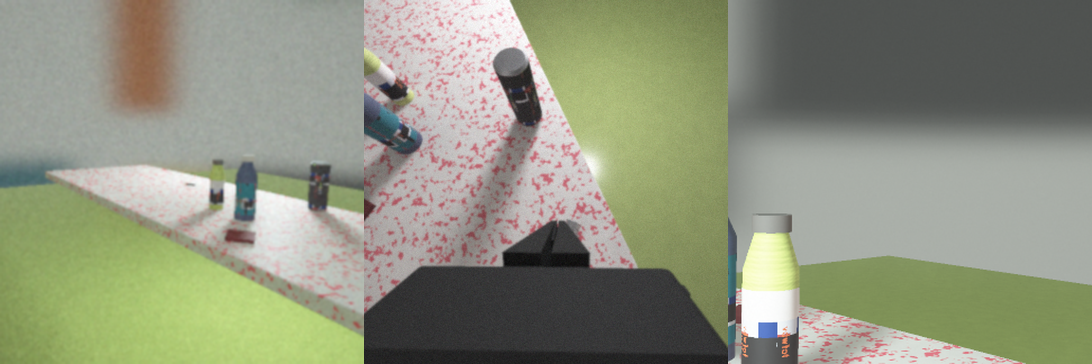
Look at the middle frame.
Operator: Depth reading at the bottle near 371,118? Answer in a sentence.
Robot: The distance from the camera to the bottle near 371,118 is 0.316m.
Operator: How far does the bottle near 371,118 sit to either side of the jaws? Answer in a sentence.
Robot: The lateral move that lines the hand up with the bottle near 371,118 is 0.295m left.
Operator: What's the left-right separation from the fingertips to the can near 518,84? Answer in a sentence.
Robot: Seen from the wrist camera, the can near 518,84 is offset from the fingertips by 0.070m left.
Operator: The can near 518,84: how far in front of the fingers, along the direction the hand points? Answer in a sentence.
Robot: Depth-wise, along the approach, the can near 518,84 lies in front of the fingers by 0.188m.
